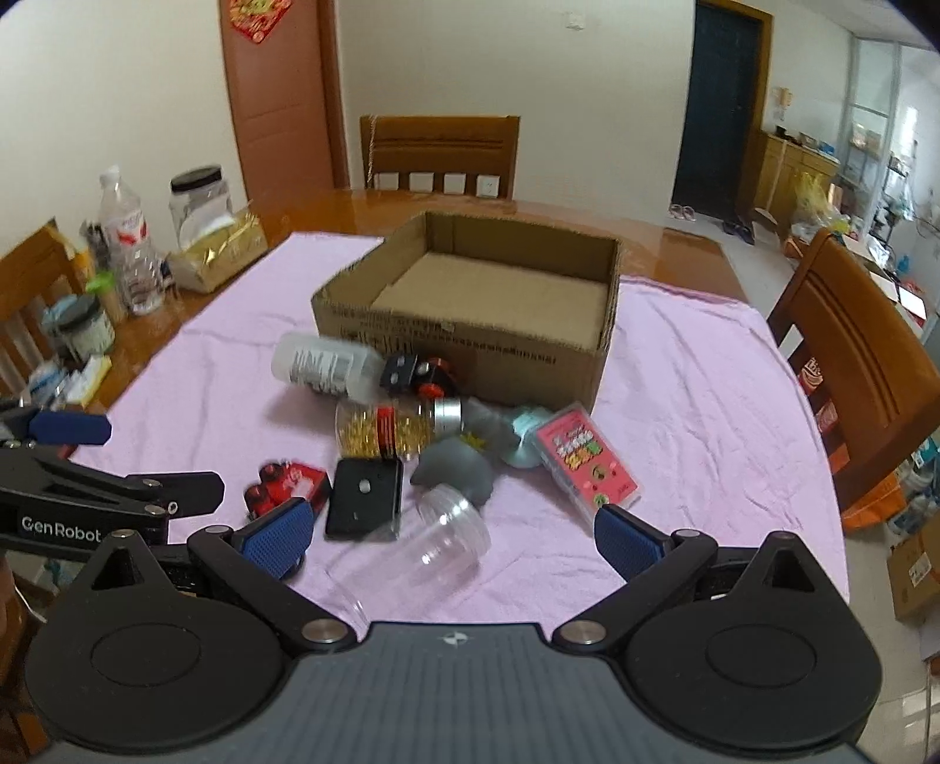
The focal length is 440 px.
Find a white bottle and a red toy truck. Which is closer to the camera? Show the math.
White bottle: pixel (324, 364), depth ≈ 32.7 cm
Red toy truck: pixel (288, 482), depth ≈ 28.4 cm
Depths: 28.4 < 32.7
Closer to the camera: red toy truck
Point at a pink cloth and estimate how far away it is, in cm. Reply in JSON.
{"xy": [694, 411], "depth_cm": 35.5}
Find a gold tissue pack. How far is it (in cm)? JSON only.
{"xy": [218, 253], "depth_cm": 51.9}
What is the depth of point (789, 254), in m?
2.486
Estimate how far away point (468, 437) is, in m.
0.288
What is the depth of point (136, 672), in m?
0.038
